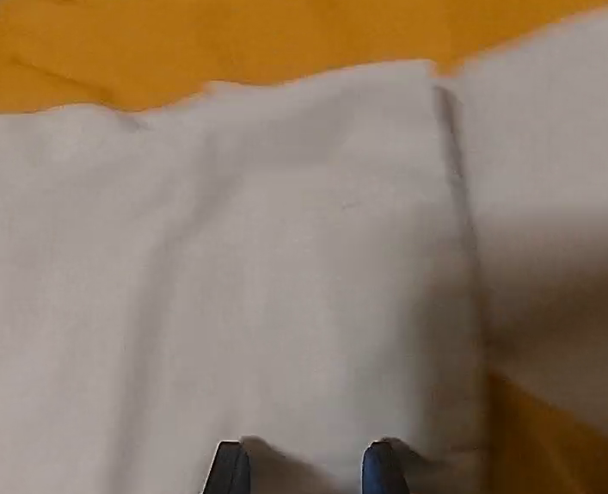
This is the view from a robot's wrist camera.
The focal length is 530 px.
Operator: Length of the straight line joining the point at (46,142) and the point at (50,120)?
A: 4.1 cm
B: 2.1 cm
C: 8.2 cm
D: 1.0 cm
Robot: D: 1.0 cm
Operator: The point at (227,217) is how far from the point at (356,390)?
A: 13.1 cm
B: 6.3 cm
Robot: B: 6.3 cm
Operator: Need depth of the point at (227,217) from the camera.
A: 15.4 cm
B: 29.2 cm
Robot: A: 15.4 cm
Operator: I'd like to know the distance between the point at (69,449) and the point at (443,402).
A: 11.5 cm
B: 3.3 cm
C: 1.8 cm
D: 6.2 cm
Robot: A: 11.5 cm
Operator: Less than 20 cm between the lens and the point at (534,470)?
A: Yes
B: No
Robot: A: Yes
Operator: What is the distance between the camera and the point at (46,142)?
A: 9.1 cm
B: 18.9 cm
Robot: B: 18.9 cm
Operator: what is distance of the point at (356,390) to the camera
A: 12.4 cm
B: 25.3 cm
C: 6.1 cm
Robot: A: 12.4 cm
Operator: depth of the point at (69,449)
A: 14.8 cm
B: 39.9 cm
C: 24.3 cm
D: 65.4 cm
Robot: A: 14.8 cm
